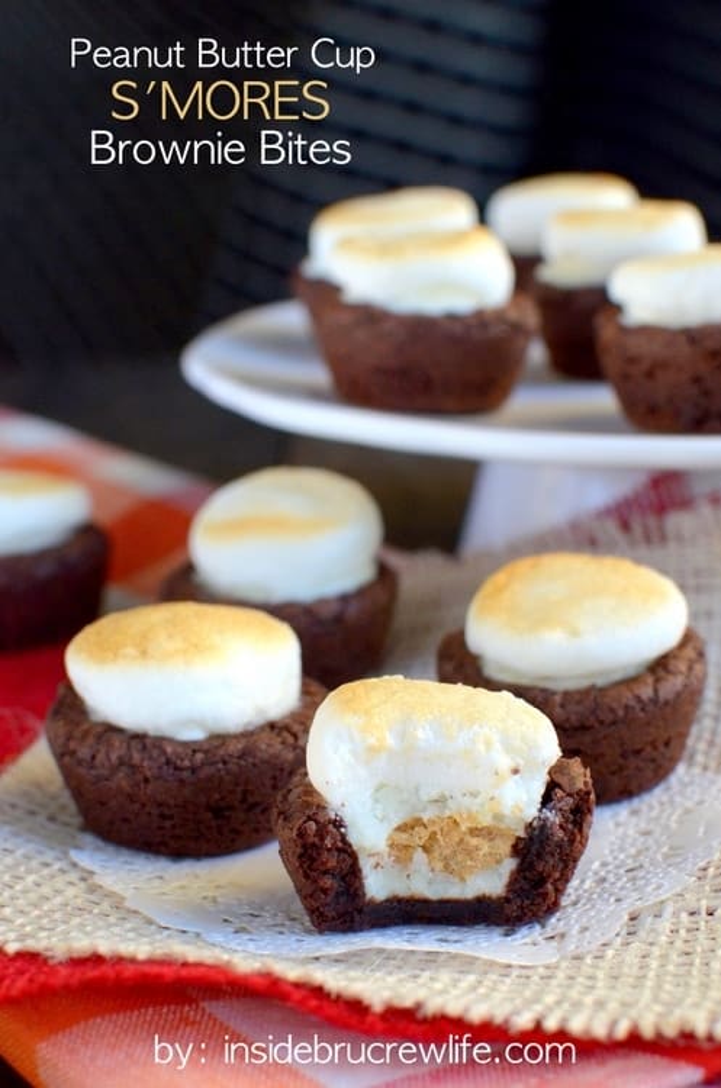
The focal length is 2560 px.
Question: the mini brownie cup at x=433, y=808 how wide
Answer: 4.7 centimeters

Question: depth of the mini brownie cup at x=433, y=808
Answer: 37.9 centimeters

